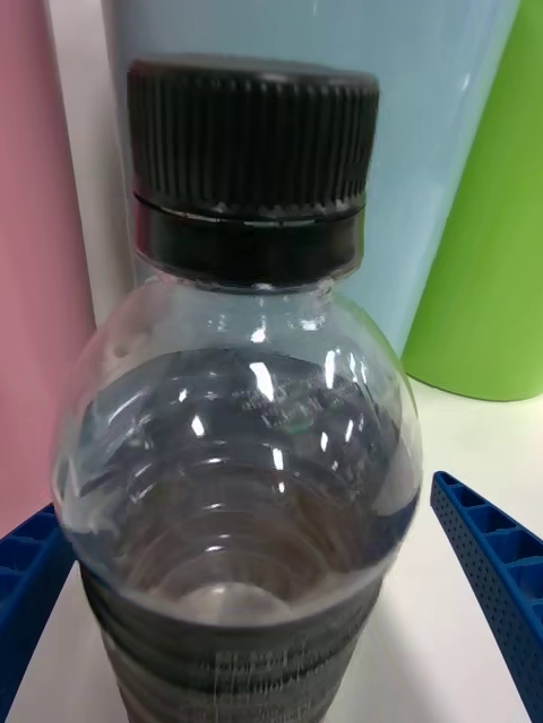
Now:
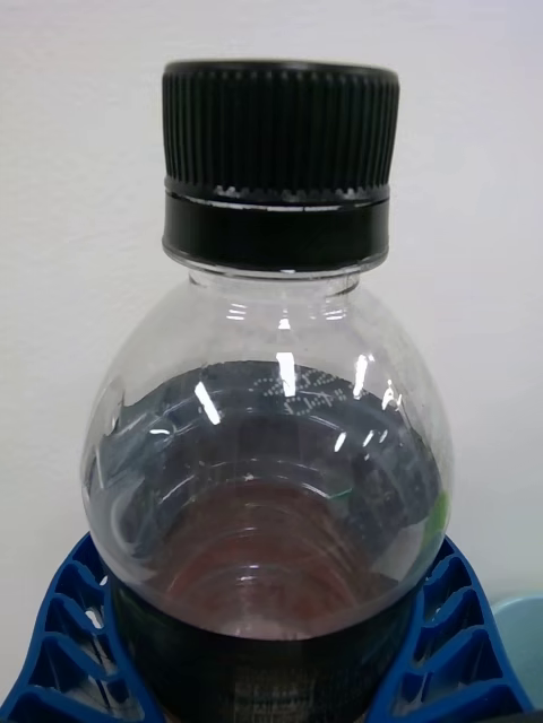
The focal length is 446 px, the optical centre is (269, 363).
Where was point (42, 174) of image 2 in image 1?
out of view
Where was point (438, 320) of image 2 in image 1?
out of view
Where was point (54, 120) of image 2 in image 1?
out of view
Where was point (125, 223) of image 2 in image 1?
out of view
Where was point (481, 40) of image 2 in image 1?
out of view
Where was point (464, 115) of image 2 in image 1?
out of view
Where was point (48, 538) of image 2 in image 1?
out of view
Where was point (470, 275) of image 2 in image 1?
out of view
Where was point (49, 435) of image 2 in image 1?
out of view
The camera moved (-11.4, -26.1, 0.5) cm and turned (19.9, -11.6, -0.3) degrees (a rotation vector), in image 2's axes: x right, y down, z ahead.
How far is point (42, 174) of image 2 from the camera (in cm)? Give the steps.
Same point in image 1: out of view, so can't triangulate
Depth by eye ≈ 19.4 cm
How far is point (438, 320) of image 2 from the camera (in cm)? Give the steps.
Same point in image 1: out of view, so can't triangulate
Depth by eye ≈ 21.9 cm
